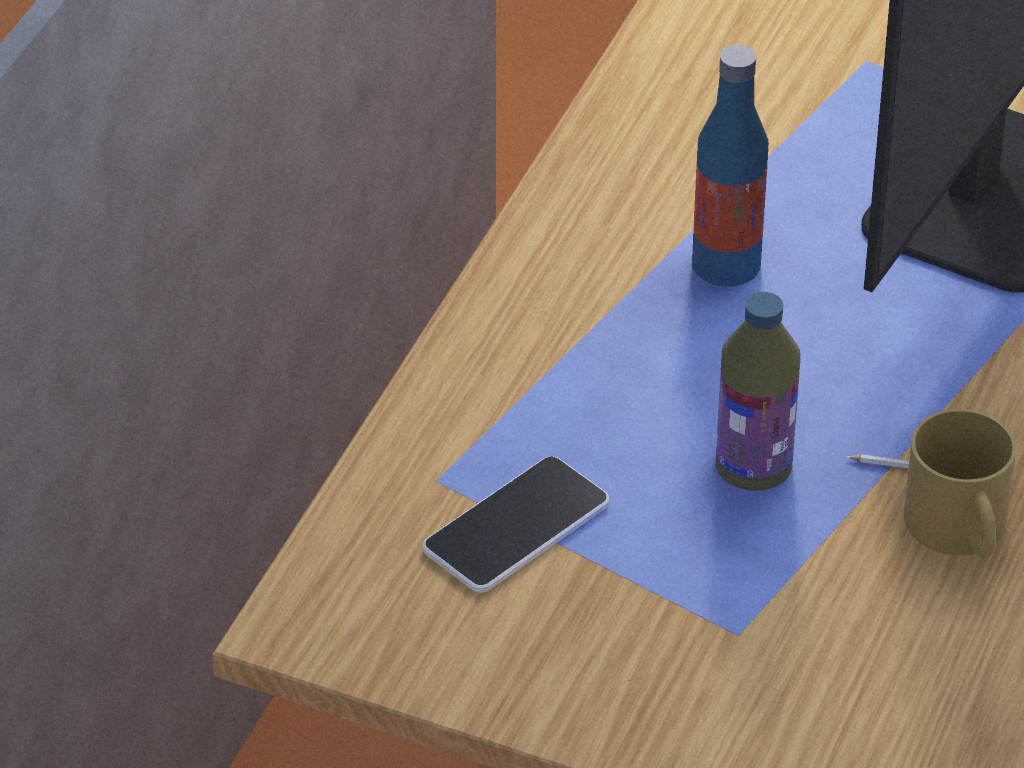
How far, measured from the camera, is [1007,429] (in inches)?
121.58

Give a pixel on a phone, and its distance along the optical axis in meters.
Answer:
(515, 524), 3.113 meters

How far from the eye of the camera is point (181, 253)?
3.326 m

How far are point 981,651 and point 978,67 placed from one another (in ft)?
1.688

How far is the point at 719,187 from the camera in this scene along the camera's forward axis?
10.689 ft

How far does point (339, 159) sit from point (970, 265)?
2.102 ft

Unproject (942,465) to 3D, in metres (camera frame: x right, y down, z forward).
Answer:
(0.351, 0.066, 3.144)

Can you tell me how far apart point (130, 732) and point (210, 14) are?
0.702 meters

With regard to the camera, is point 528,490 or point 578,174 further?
point 578,174

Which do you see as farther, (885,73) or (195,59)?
(195,59)

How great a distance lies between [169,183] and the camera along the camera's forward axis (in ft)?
10.686

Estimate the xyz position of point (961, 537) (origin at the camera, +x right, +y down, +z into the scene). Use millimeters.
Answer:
(360, 123, 3088)

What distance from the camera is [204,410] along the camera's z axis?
348.3cm

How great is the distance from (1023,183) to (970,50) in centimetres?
26.2

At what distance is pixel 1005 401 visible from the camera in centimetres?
323.2

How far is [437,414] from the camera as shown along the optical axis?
126.69 inches

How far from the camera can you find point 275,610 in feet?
10.026
